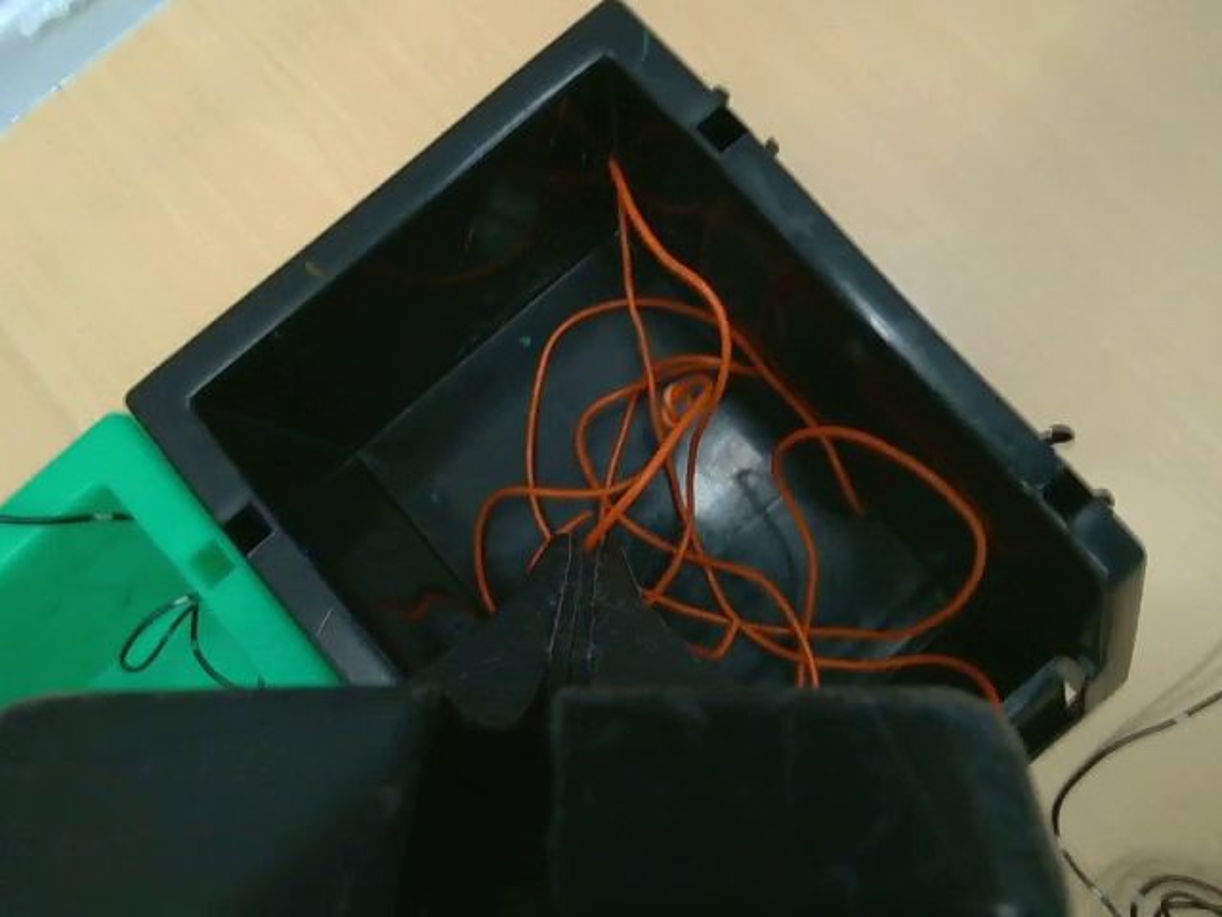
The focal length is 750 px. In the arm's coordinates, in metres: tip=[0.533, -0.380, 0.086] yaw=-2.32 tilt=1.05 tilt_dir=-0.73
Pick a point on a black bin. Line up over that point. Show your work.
Black bin: at (340, 419)
Where the gripper would land: (602, 559)
Error right in the image ≈ -0.061 m
Error up in the image ≈ 0.033 m
Image right, in the arm's axes = (cos(yaw), sin(yaw)) = (cos(-2.32), sin(-2.32)) = (-0.681, -0.732)
Image up, in the arm's axes = (-sin(yaw), cos(yaw)) = (0.732, -0.681)
Move = error right × image right + error up × image up = -0.061 × (-0.681, -0.732) + 0.033 × (0.732, -0.681) = (0.066, 0.022) m
Goal = tip + move = (0.533, -0.380) + (0.066, 0.022) = (0.599, -0.358) m
Distance to move = √(0.066² + 0.022²) = 0.070 m
Lined up to begin with (within 0.02 m)? 0.070 ≥ 0.02, so no
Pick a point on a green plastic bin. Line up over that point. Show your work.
Green plastic bin: at (83, 583)
Where the gripper would land: (602, 559)
Error right in the image ≈ -0.106 m
Error up in the image ≈ -0.006 m
Image right, in the arm's axes = (cos(yaw), sin(yaw)) = (cos(-2.32), sin(-2.32)) = (-0.681, -0.732)
Image up, in the arm's axes = (-sin(yaw), cos(yaw)) = (0.732, -0.681)
Move = error right × image right + error up × image up = -0.106 × (-0.681, -0.732) + (-0.006) × (0.732, -0.681) = (0.068, 0.082) m
Goal = tip + move = (0.533, -0.380) + (0.068, 0.082) = (0.601, -0.298) m
Distance to move = √(0.068² + 0.082²) = 0.107 m
Lined up to begin with (within 0.02 m)? 0.107 ≥ 0.02, so no
